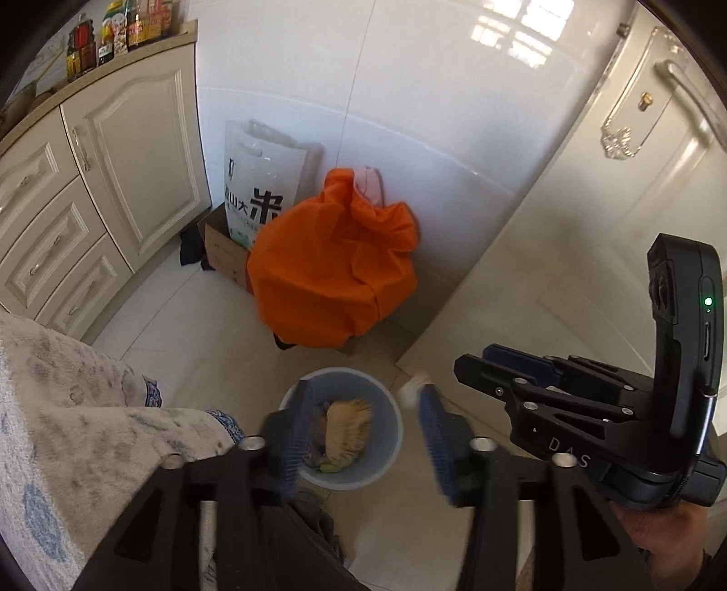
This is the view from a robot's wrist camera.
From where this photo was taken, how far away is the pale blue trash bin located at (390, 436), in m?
Approximately 0.556 metres.

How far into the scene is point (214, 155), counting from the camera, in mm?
Looks like 721 millimetres.

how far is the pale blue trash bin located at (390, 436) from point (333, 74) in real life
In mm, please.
The distance is about 743 millimetres.

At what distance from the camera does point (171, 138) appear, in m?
Its depth is about 0.579 metres.

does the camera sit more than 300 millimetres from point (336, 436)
yes

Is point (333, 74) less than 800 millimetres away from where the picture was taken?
yes

